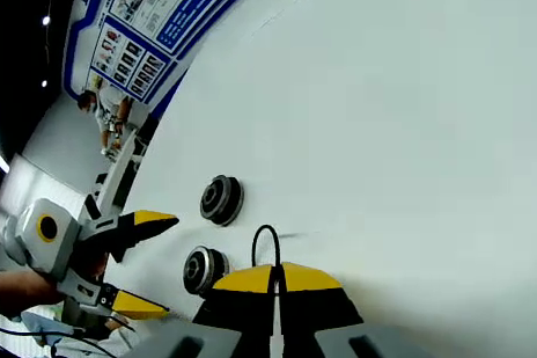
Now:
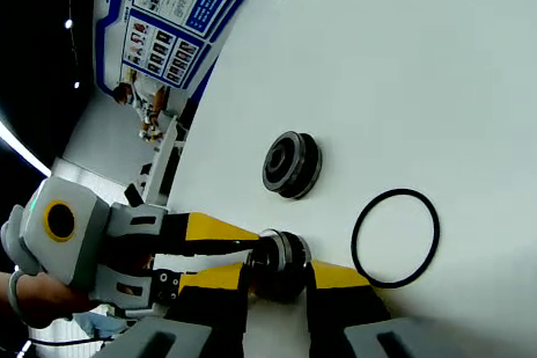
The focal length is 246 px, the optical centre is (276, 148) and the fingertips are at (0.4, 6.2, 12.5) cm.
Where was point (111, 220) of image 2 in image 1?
[81, 231]
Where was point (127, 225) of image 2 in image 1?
[93, 230]
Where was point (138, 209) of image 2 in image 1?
[99, 219]
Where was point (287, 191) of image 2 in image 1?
[216, 219]
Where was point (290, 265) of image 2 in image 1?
[211, 274]
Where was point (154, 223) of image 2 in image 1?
[113, 222]
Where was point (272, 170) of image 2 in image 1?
[206, 203]
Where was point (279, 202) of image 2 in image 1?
[210, 227]
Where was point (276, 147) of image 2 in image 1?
[210, 186]
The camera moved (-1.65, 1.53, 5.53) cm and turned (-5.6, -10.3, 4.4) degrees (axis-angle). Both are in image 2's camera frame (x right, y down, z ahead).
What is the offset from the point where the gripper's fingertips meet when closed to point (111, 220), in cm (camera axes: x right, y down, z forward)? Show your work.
In image 1: (81, 231)
Lens distortion: too large to triangulate
Depth ≈ 15.4 cm
Right of the camera ≈ -12.8 cm
Down from the camera ≈ 5.6 cm
From the fingertips = (right, down, depth) - fingertips = (-12.8, 5.6, 15.4) - (0.4, 6.2, 12.5) = (-13.2, -0.6, 2.9) cm
Between the fingers? no
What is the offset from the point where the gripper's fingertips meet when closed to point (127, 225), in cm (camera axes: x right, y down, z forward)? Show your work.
In image 1: (93, 230)
Lens distortion: too large to triangulate
Depth ≈ 15.0 cm
Right of the camera ≈ -10.9 cm
Down from the camera ≈ 5.6 cm
From the fingertips = (right, down, depth) - fingertips = (-10.9, 5.6, 15.0) - (0.4, 6.2, 12.5) = (-11.3, -0.6, 2.5) cm
Between the fingers? no
